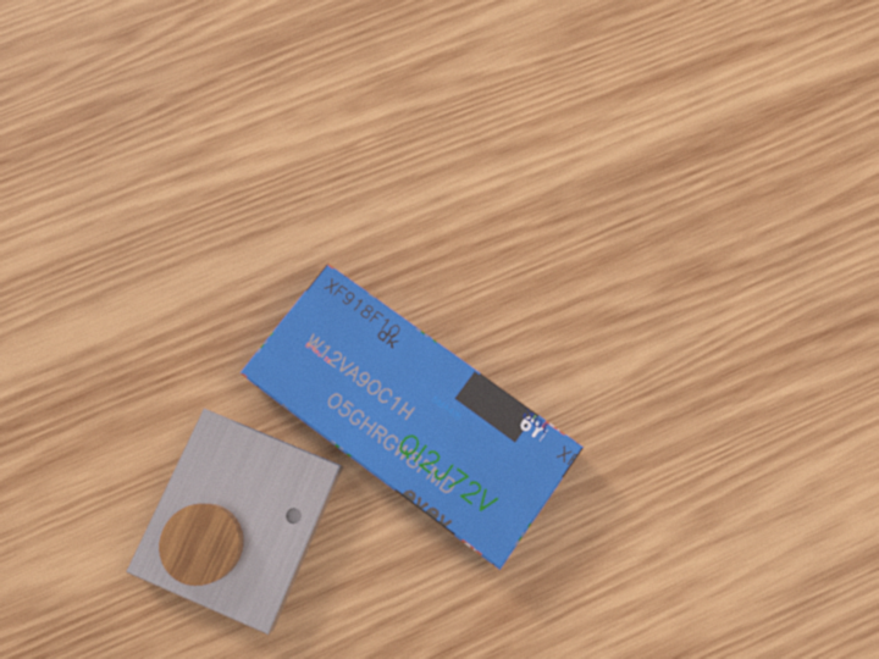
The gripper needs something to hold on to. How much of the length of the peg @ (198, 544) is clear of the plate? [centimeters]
0.7
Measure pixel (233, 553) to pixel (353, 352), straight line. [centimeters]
8.0
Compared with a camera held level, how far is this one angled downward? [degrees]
78
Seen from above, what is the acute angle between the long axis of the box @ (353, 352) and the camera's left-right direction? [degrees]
36
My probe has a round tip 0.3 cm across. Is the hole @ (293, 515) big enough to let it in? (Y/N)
Y.
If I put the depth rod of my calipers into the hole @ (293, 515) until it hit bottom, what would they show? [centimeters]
0.5
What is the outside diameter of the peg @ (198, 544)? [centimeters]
2.7
